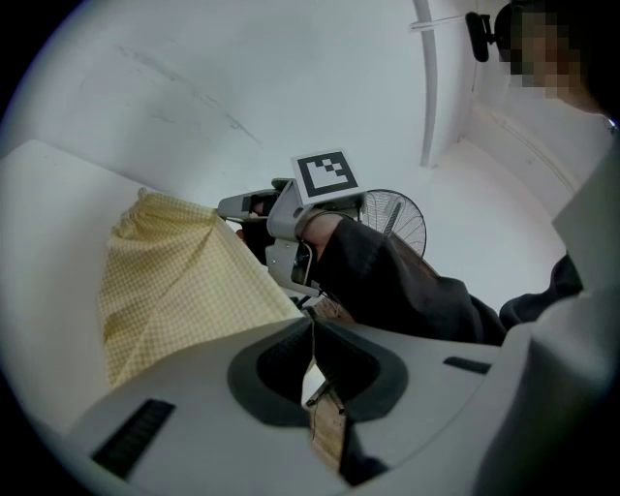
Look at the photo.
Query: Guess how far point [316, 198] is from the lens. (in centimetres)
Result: 13.3 centimetres
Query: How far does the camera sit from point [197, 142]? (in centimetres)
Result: 29.8 centimetres
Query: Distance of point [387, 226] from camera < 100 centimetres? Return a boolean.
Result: true
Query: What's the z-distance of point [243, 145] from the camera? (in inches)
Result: 15.2 inches
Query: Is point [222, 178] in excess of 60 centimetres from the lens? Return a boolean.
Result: false
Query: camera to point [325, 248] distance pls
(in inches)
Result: 5.8 inches
